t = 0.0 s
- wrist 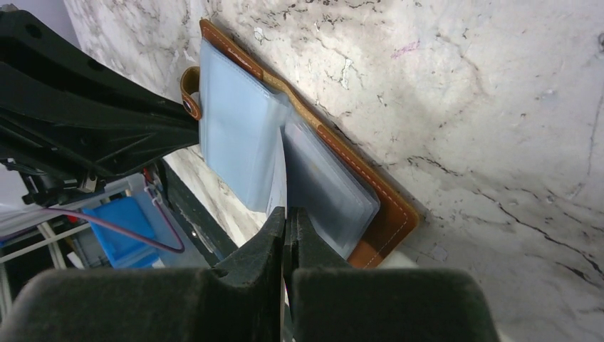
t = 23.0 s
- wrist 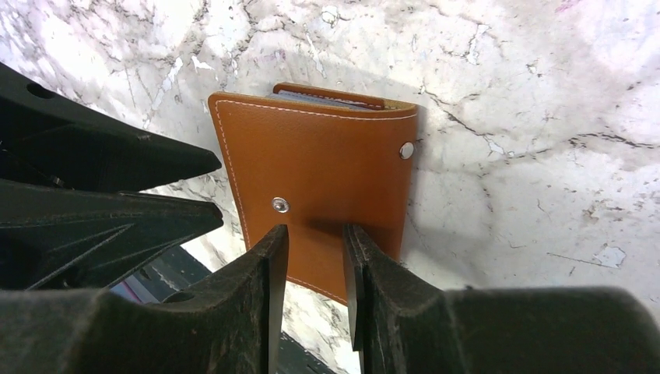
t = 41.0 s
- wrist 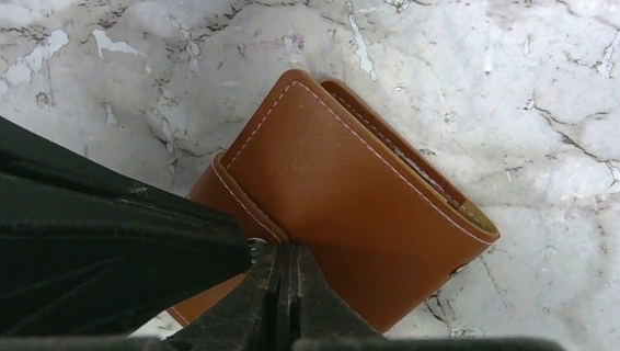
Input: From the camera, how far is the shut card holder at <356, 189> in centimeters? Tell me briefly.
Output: The depth is 13.8 cm.
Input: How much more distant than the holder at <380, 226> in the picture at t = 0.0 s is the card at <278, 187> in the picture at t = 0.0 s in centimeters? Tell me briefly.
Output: 3.3 cm behind.
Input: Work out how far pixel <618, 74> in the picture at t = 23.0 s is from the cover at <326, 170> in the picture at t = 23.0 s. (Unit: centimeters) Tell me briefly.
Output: Close to 9.4 cm.
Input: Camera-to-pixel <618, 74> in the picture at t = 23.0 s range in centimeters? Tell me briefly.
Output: Estimated at 8.9 cm.
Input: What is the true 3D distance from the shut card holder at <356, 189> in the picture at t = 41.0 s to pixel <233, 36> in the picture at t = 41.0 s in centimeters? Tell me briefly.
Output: Straight line: 6.2 cm.
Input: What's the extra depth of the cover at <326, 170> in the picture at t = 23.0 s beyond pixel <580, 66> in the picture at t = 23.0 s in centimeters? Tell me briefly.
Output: About 4.1 cm further away.
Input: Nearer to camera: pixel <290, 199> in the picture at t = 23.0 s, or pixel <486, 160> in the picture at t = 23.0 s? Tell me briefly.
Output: It's pixel <486, 160> in the picture at t = 23.0 s.
